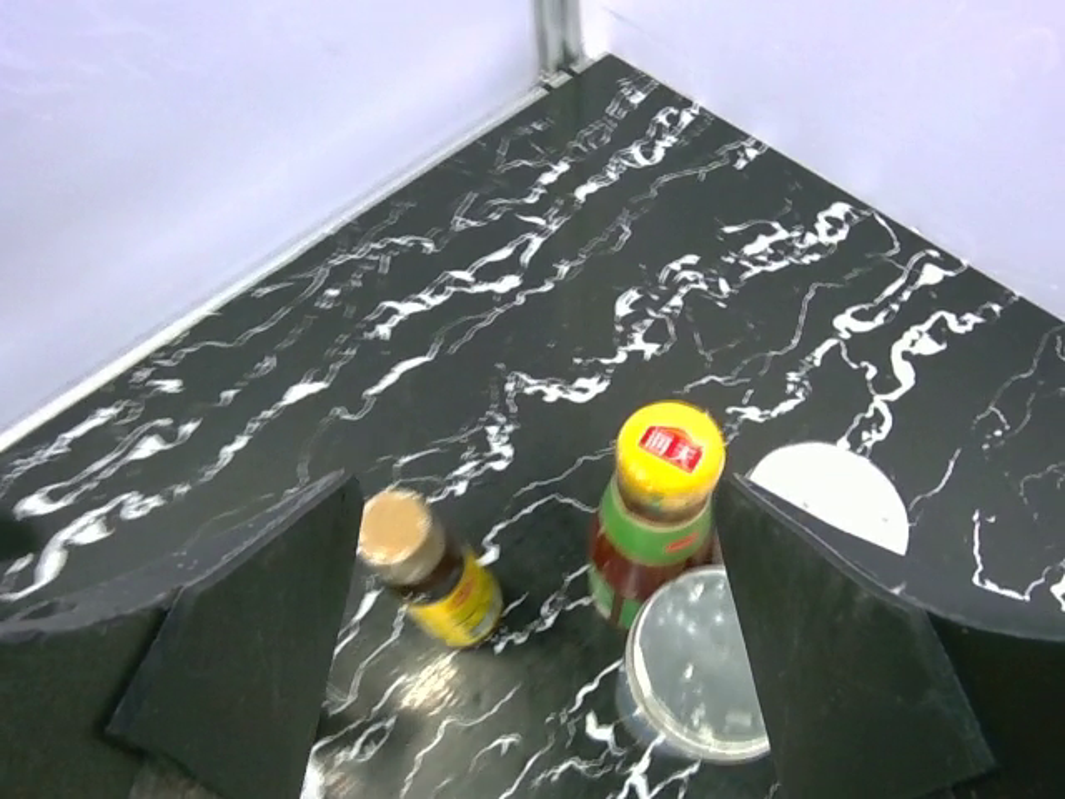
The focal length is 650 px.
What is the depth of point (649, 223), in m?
0.494
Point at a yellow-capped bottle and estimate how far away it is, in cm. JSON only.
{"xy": [653, 528], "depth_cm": 22.3}
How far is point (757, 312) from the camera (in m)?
0.448
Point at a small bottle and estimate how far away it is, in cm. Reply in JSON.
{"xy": [450, 591], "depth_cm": 27.2}
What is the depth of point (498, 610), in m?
0.351
